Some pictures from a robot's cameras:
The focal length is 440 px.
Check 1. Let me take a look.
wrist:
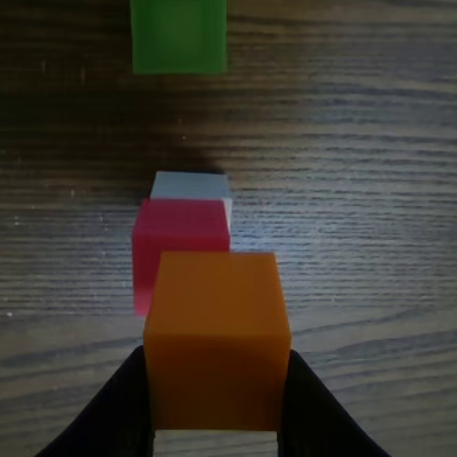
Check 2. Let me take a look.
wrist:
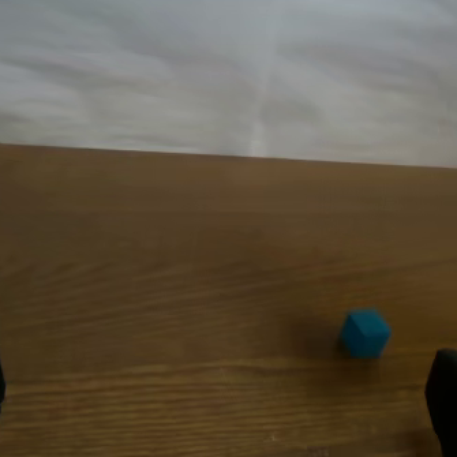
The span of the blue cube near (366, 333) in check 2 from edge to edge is 39 millimeters.
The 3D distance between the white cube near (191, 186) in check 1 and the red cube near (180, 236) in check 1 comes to 40 millimeters.
